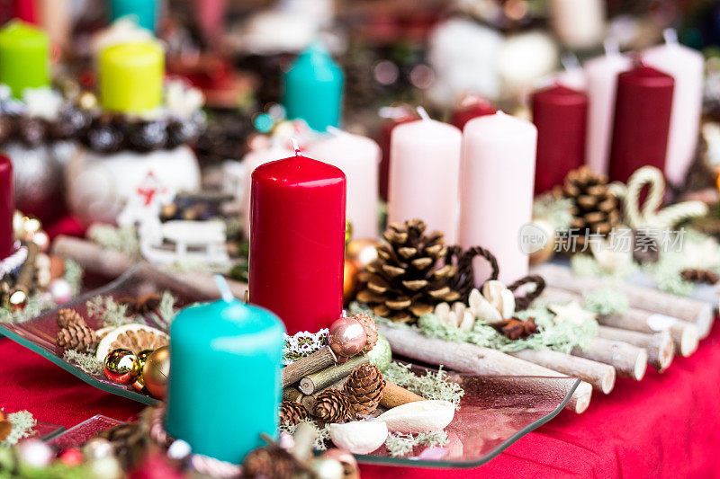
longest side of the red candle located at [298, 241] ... 10 centimetres
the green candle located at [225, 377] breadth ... 5 centimetres
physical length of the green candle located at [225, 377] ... 8 centimetres
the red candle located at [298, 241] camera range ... 76 centimetres
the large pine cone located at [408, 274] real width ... 6 centimetres
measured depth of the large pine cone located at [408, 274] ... 86 centimetres
